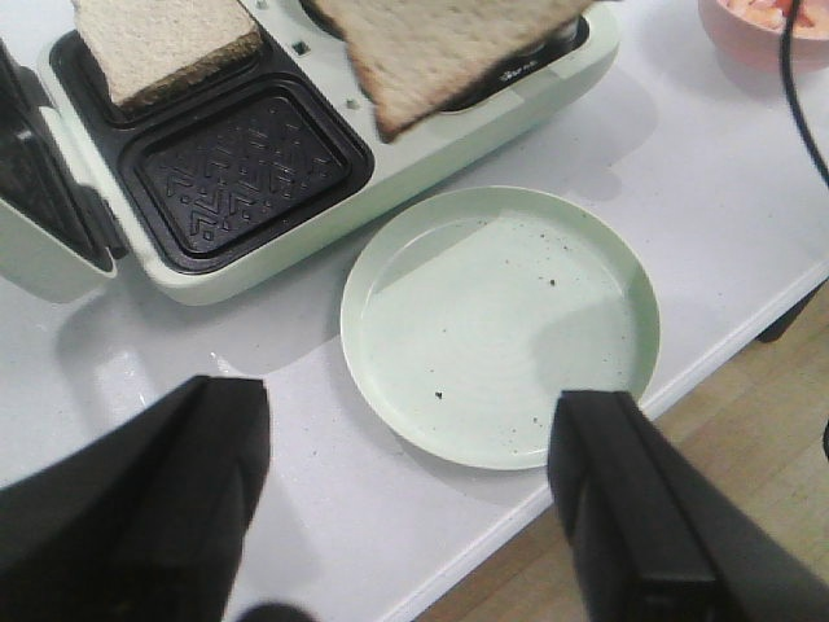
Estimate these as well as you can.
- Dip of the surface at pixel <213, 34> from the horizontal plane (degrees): 21 degrees
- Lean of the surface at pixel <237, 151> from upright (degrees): 88 degrees
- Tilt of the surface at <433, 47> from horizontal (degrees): 24 degrees
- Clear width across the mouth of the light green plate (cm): 17 centimetres
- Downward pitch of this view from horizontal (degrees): 62 degrees
